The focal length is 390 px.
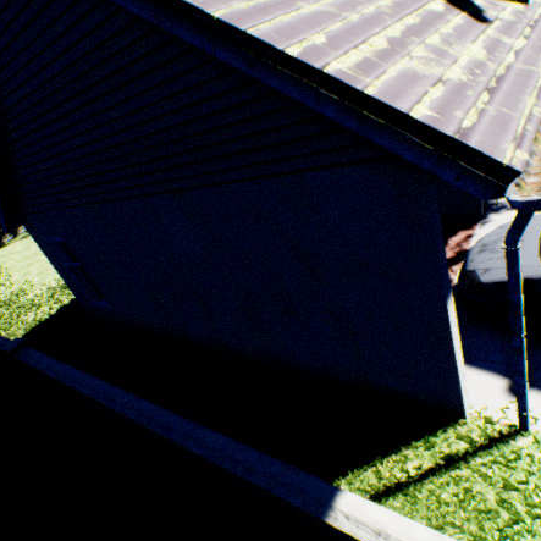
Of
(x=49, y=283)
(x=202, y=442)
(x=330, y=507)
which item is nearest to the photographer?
(x=330, y=507)

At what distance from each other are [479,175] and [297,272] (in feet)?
8.57

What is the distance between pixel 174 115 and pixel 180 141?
0.31 meters

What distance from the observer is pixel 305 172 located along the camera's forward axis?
13.4 ft

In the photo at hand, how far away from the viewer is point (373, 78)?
9.79ft

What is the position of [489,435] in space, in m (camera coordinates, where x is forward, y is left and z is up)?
(4.72, -2.55, -1.94)

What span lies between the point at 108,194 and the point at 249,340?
11.3 feet

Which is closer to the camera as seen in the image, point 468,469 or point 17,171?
point 468,469

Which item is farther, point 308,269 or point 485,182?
point 308,269

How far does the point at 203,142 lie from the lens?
4601 mm

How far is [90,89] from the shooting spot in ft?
16.8

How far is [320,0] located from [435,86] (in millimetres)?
1577

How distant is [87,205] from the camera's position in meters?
7.09

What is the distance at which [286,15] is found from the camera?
340cm

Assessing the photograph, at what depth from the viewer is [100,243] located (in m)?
7.73

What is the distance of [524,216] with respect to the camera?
328cm

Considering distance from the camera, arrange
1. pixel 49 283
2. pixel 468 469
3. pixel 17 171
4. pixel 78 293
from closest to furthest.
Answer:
pixel 468 469 → pixel 17 171 → pixel 78 293 → pixel 49 283

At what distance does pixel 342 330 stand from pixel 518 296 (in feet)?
6.94

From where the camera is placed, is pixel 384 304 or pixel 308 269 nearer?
pixel 384 304

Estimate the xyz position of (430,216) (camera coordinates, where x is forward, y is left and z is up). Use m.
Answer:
(3.65, -1.45, 0.49)

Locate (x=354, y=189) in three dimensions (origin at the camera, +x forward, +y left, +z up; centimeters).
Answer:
(390, -82, 79)

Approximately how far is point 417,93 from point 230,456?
427 cm

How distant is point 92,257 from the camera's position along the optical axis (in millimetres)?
8349
